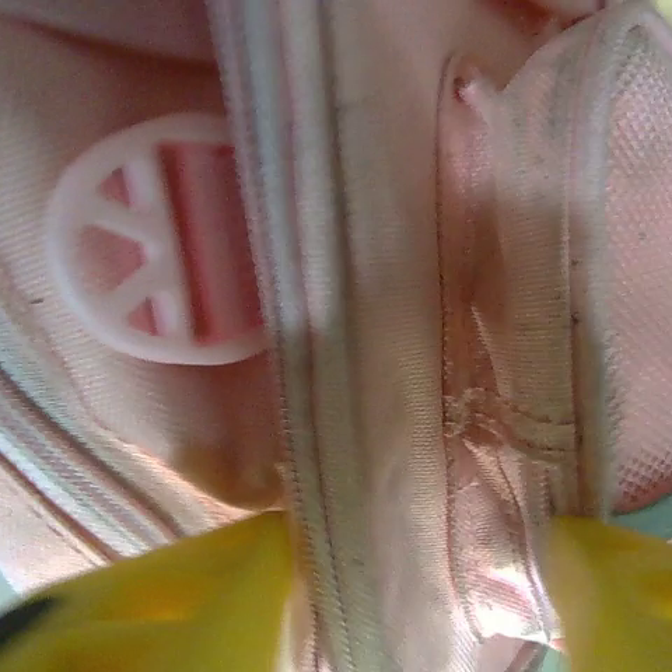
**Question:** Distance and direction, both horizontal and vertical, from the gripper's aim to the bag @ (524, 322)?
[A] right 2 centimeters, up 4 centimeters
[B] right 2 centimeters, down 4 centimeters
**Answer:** A

